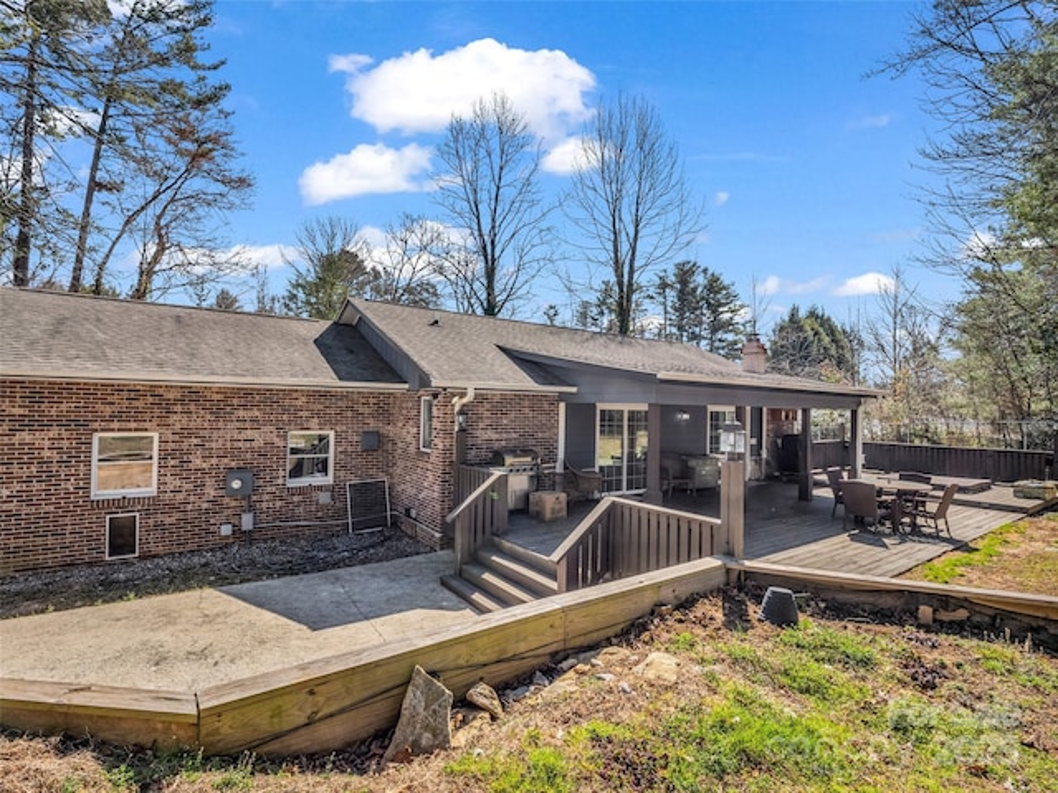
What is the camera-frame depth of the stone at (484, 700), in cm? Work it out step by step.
Edges: (467, 690), (503, 714)
Real size across the line of sight ≈ 29.5 cm
Size in the image = sqrt((503 - 467)^2 + (714 - 690)^2) = 43 px
Focal length ≈ 510 px
Distance from the camera = focal length * real size / size in the image = 510 * 29.5 / 43 = 349.9 cm
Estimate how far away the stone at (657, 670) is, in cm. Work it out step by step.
Edges: (633, 670), (680, 670)
Real size across the line of sight ≈ 35.4 cm
Size in the image = 680 - 633 = 47 px
Distance from the camera = focal length * real size / size in the image = 510 * 35.4 / 47 = 384.1 cm
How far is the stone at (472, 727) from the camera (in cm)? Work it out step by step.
Edges: (451, 747), (490, 717)
Real size across the line of sight ≈ 31.8 cm
Size in the image = sqrt((490 - 451)^2 + (747 - 717)^2) = 49 px
Distance from the camera = focal length * real size / size in the image = 510 * 31.8 / 49 = 331.0 cm
